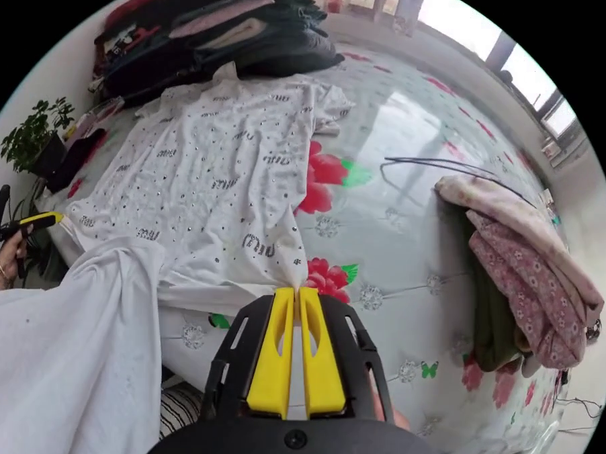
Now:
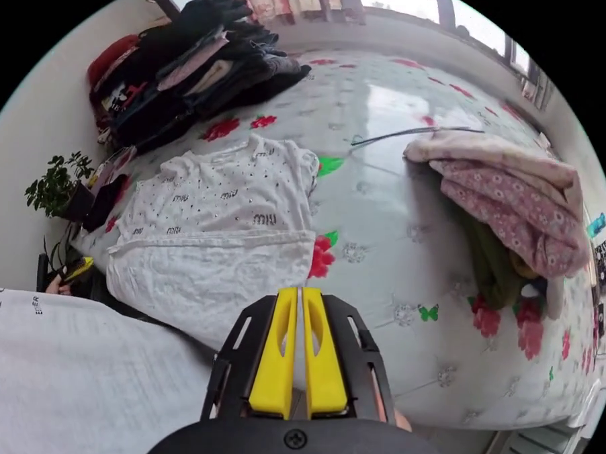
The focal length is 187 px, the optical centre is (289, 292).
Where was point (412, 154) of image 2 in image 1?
[446, 192]
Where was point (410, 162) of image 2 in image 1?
[441, 198]
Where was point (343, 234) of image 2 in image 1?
[362, 269]
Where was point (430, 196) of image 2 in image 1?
[452, 242]
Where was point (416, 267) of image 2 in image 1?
[427, 321]
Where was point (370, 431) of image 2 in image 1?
on the gripper
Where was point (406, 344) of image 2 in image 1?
[402, 400]
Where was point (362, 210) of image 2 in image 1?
[386, 243]
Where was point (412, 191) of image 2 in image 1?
[436, 232]
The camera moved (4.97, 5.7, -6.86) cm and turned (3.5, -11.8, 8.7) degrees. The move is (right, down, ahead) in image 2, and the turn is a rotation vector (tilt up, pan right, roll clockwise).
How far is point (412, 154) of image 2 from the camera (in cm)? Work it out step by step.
In image 1: (446, 192)
Lens distortion: too large to triangulate
Estimated depth ~ 25.6 cm
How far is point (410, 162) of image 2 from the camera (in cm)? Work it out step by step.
In image 1: (441, 198)
Lens distortion: too large to triangulate
Estimated depth ~ 27.9 cm
